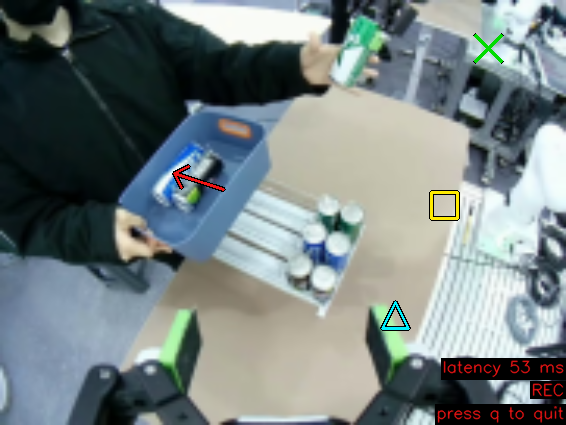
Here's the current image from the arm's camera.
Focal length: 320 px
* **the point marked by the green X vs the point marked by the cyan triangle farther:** point marked by the green X
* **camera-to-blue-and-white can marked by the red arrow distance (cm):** 60.4
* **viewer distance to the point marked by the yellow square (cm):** 80.1
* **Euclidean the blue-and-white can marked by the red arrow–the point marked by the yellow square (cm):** 69.1
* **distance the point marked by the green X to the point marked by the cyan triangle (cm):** 165.8
